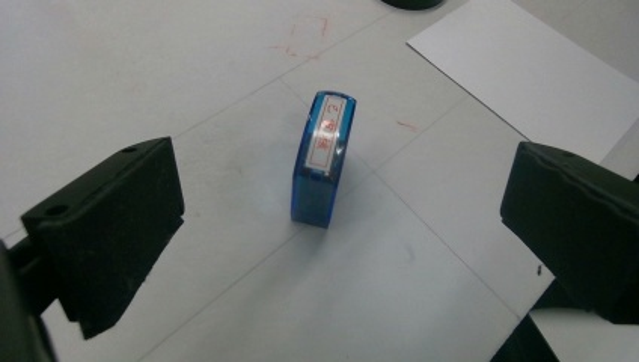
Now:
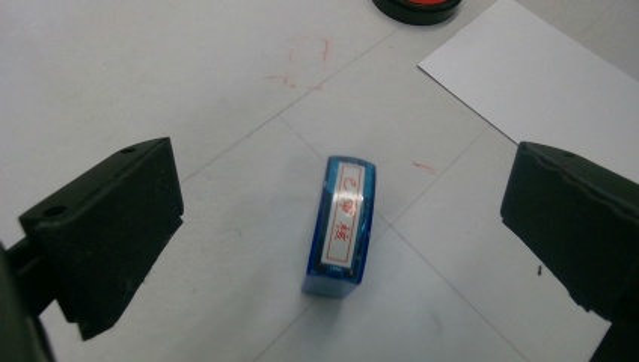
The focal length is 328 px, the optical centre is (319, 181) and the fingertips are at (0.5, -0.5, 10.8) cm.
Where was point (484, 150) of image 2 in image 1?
[462, 114]
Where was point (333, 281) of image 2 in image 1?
[315, 184]
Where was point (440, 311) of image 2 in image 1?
[414, 243]
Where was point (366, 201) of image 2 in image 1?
[345, 122]
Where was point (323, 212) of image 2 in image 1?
[308, 130]
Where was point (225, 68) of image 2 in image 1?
[235, 38]
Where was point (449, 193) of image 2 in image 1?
[428, 148]
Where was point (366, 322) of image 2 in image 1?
[347, 248]
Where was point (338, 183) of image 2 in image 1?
[322, 108]
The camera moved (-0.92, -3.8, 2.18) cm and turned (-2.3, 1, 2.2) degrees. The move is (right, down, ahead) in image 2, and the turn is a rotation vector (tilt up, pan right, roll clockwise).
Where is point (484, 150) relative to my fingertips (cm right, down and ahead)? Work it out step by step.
In image 1: (462, 114)
Lens distortion: small
With the camera's turn undone = (462, 114) rotated by (2.3, -1, -2.2) degrees = (454, 95)
Disparity in y = 95 - 150 = -55 px
Pixels from centre = 95 - 181 = -86 px
Depth = (focal length * move down - pixels from centre * move ahead) / disparity = (328 * (-3.8) - (-86) * 2.18) / (-55) = (-1246.4 - (-187.48)) / (-55) = -1058.92 / (-55) = 19.3 cm
Right of the camera = (x - centre x) * depth / focal length = (484 - 319) * 19.3 / 328 = 9.7 cm
Down from the camera = (y - centre y) * depth / focal length = (150 - 181) * 19.3 / 328 = -1.8 cm
Offset = (right, down, depth) - fingertips = (9.7, -1.8, 19.3) - (0.5, -0.5, 10.8) = (9.2, -1.3, 8.5) cm
Would closing now pinch that exact spot? no
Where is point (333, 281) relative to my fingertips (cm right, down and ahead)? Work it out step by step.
In image 1: (315, 184)
Lens distortion: small
With the camera's turn undone = (315, 184) rotated by (2.3, -1, -2.2) degrees = (309, 171)
Disparity in y = 171 - 281 = -110 px
Pixels from centre = 171 - 181 = -10 px
Depth = (focal length * move down - pixels from centre * move ahead) / disparity = (328 * (-3.8) - (-10) * 2.18) / (-110) = (-1246.4 - (-21.8)) / (-110) = -1224.6 / (-110) = 11.1 cm
Right of the camera = (x - centre x) * depth / focal length = (333 - 319) * 11.1 / 328 = 0.5 cm
Down from the camera = (y - centre y) * depth / focal length = (281 - 181) * 11.1 / 328 = 3.4 cm
Offset = (right, down, depth) - fingertips = (0.5, 3.4, 11.1) - (0.5, -0.5, 10.8) = (0.0, 3.9, 0.3) cm
Would closing now pinch that exact spot? no
